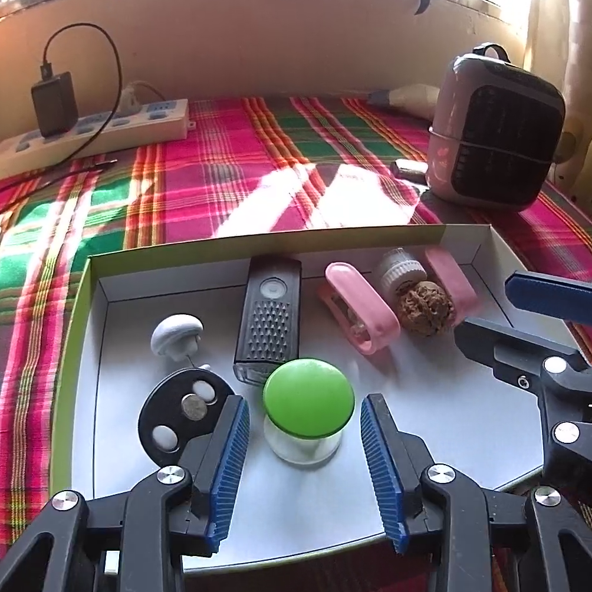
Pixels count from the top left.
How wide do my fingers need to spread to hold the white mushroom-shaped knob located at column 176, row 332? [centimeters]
2.1 centimeters
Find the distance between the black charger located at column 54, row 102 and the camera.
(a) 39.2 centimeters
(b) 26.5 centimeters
b
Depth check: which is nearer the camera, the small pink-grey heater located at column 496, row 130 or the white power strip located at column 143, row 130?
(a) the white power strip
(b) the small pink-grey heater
b
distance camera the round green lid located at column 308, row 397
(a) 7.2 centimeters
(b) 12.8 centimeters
b
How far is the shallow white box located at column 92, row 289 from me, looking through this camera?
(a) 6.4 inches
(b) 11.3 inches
a
